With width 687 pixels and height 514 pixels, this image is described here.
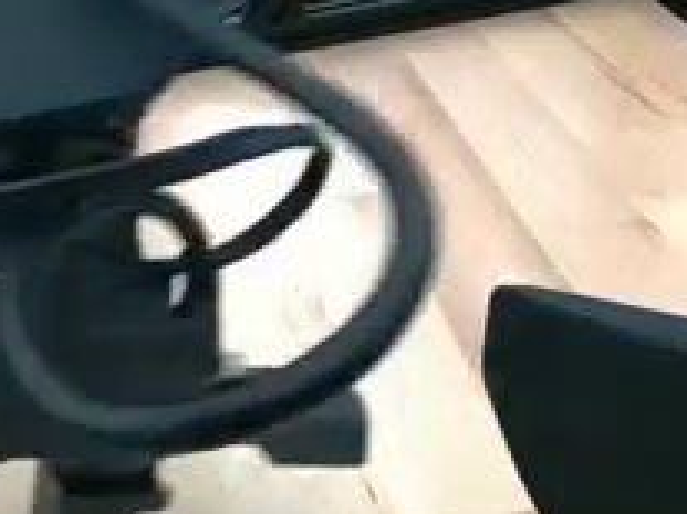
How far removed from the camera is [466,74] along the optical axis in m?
0.58

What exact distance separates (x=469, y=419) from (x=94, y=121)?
0.21 meters

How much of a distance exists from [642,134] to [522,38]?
0.12m

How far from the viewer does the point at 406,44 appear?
24.36 inches

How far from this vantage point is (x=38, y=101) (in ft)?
0.64

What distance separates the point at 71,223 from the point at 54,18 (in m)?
0.06

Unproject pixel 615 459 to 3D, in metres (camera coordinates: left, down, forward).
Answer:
(-0.021, 0.016, 0.091)

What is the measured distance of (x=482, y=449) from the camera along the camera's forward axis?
0.36m

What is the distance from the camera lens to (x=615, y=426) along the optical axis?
9.1cm

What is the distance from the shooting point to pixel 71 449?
8.84 inches

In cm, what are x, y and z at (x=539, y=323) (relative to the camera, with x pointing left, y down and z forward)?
(-1.7, 0.6, 10.1)

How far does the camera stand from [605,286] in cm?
43.0

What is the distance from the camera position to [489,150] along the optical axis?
0.52 m

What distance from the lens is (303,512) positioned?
0.35m

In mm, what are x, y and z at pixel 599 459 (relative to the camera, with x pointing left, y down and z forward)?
(-20, 16, 93)
